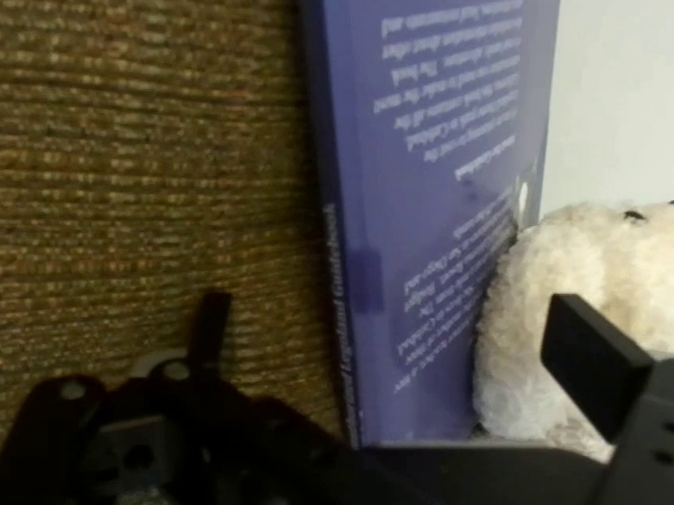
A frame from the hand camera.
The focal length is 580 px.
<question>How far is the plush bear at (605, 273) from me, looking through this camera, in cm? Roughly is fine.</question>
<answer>It's roughly 20 centimeters from the lens.</answer>
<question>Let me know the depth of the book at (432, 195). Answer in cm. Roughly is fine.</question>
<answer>Close to 16 centimeters.</answer>
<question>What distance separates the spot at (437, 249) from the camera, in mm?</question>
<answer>Depth: 166 millimeters.</answer>
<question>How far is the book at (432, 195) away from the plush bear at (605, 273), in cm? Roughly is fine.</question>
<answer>roughly 8 centimeters</answer>
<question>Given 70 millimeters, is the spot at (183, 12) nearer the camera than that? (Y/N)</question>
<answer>N</answer>
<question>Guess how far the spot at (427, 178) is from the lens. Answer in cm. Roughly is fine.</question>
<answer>Roughly 16 centimeters.</answer>
